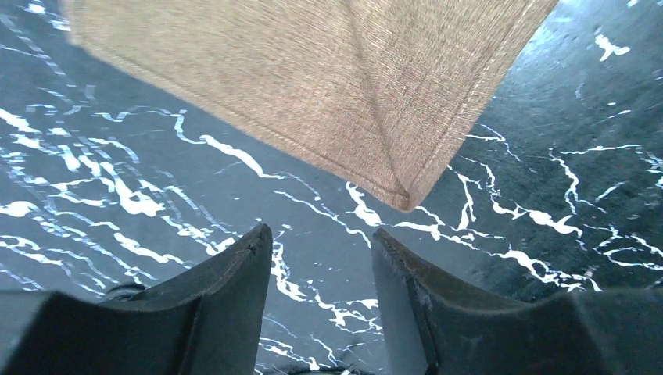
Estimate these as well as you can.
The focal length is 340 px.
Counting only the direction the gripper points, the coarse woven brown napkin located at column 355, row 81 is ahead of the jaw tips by 9.1 cm.
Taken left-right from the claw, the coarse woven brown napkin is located 2.0 cm right.
